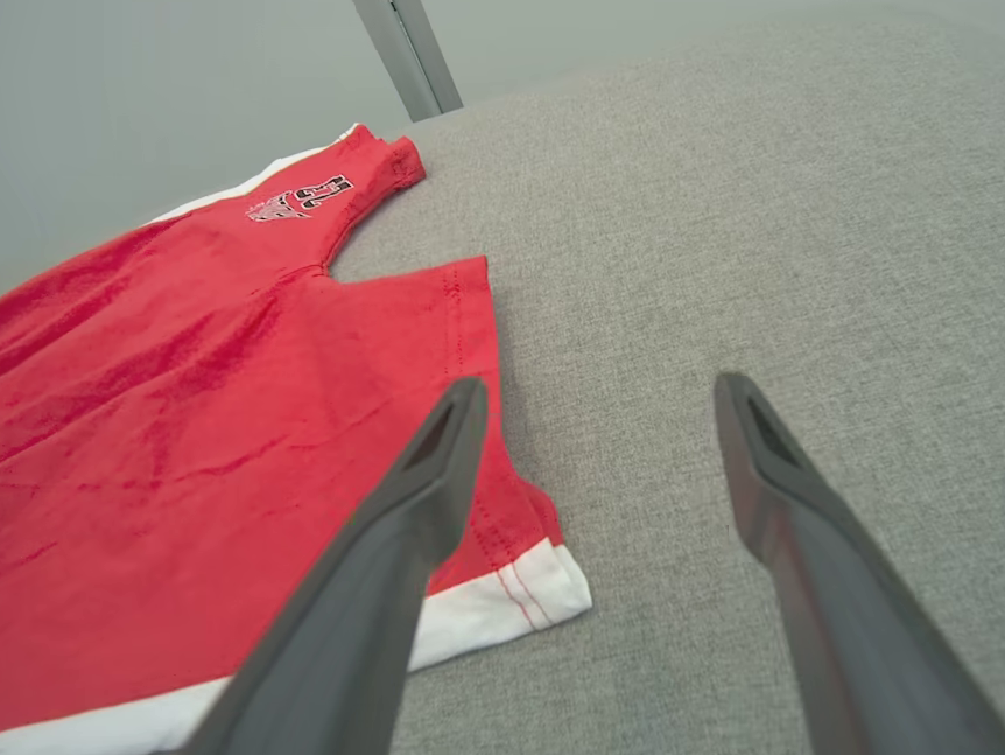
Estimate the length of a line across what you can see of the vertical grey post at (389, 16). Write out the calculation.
Physical span: about 6.7 cm
Endpoints: (366, 28), (420, 2)
Span in the image = sqrt((420 - 366)^2 + (28 - 2)^2) = 60 px
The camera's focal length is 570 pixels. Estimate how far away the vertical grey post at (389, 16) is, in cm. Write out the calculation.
Distance = focal length * physical span / span in the image = 570 * 6.7 / 60 = 63.6 cm
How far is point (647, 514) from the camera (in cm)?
15.7
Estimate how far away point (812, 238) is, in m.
0.213
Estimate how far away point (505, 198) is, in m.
0.282
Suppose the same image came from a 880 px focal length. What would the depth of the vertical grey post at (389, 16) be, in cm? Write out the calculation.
Distance = focal length * physical span / span in the image = 880 * 6.7 / 60 = 98.3 cm
